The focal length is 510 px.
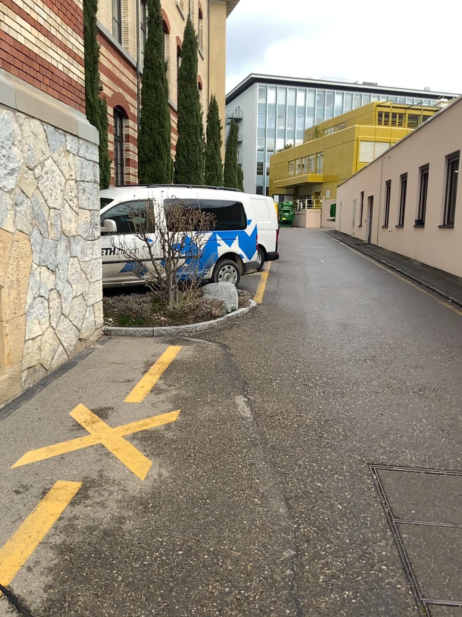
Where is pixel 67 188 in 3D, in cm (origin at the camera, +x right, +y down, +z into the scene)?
(-156, -109, 489)

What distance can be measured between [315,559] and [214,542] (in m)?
0.47

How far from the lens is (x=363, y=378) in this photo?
4691mm

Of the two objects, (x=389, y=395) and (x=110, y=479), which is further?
(x=389, y=395)

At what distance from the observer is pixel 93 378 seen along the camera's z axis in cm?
448

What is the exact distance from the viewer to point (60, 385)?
4.29 meters

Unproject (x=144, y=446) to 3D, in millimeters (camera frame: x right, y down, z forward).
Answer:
(-550, 925, 3287)

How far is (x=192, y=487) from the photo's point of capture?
9.32 feet

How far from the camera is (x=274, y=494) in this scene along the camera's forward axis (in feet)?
9.21

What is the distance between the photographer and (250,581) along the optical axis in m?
2.16

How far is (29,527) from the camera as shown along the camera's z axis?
7.92ft

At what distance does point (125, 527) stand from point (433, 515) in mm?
1581

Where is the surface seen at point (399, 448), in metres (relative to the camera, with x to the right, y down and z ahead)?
(1.13, 0.97, 3.41)

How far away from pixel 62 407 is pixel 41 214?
167 centimetres

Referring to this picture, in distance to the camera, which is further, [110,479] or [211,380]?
[211,380]

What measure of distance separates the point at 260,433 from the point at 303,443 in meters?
0.31

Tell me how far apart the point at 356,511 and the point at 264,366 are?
2.37 m

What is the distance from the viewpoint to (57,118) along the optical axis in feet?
15.0

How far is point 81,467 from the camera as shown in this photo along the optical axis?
117 inches

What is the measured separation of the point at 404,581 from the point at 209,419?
1.82m
